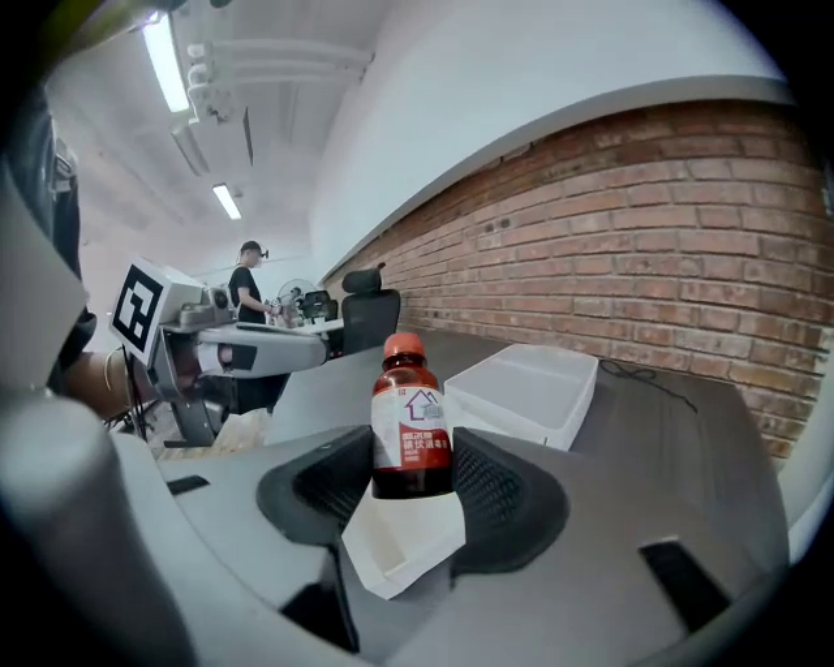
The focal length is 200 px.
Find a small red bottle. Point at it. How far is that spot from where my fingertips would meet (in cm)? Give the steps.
Where the fingertips would meet: pixel (403, 423), depth ≈ 10.7 cm
Small red bottle: pixel (412, 448), depth ≈ 9.7 cm
Ahead = object depth - fingertip depth = 9.7 - 10.7 = -1.0 cm
Right of the fingertips ≈ 0.5 cm
Down from the fingertips ≈ 1.1 cm
Straight-line distance = √(ahead² + right² + down²) = √((-1.0)² + 0.5² + 1.1²) = 1.6 cm
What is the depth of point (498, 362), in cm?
38.7
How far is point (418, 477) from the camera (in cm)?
9.3
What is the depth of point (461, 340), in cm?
85.9
